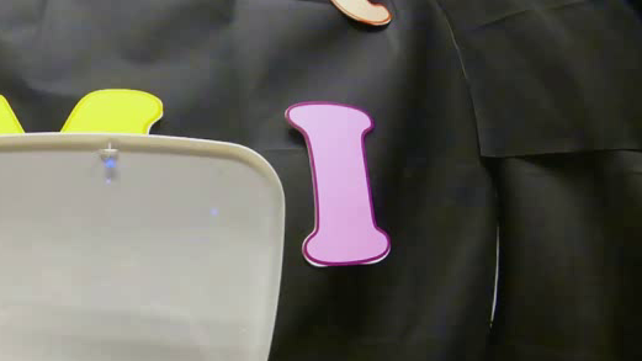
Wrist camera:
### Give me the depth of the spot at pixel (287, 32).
27.5 in

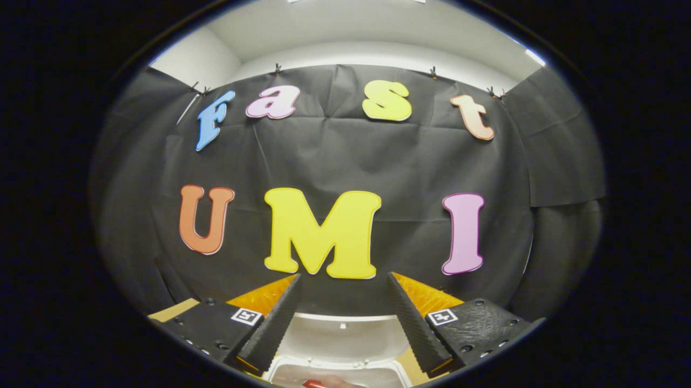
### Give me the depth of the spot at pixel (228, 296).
17.1 in

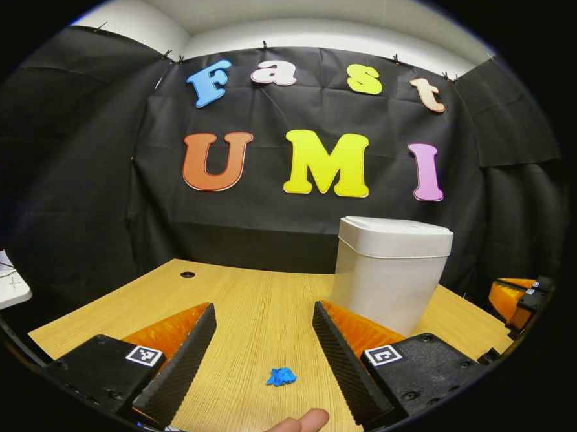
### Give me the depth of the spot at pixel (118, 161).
23.9 in

